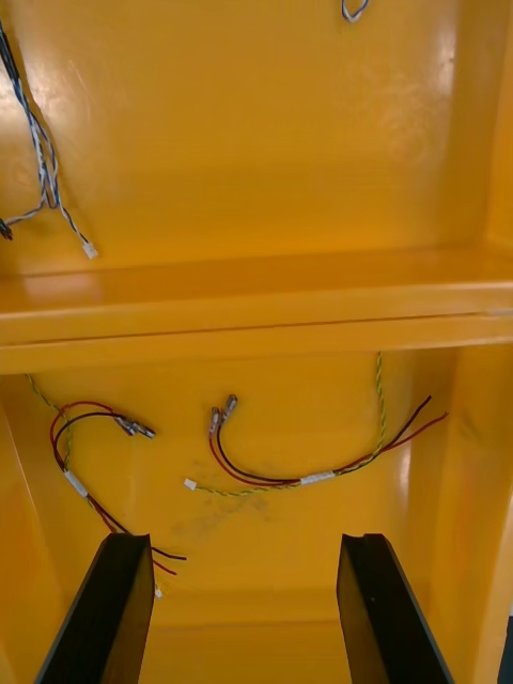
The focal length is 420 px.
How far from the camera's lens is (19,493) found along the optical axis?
0.974 ft

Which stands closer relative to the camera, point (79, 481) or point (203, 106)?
point (203, 106)

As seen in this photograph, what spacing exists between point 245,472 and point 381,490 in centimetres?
9.9

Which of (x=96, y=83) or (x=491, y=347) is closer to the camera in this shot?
(x=96, y=83)

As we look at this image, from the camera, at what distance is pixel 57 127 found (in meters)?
0.218

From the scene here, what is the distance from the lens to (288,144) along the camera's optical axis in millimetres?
222

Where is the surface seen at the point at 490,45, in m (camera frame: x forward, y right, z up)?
(0.207, 0.120, 0.147)

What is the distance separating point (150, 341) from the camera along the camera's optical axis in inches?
7.65

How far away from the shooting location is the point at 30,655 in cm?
30.2

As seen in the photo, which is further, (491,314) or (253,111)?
(253,111)

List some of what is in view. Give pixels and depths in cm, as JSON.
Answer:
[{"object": "bin wall", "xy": [258, 309], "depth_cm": 18.9}]

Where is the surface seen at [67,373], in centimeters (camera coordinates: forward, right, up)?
(26.9, -11.5, -2.0)

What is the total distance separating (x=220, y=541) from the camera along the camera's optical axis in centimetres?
31.9

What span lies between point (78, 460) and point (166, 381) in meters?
0.090

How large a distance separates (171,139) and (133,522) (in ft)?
0.857

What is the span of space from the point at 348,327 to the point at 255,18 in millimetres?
155

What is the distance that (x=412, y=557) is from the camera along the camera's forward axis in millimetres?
327

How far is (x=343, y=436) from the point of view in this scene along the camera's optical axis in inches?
11.27
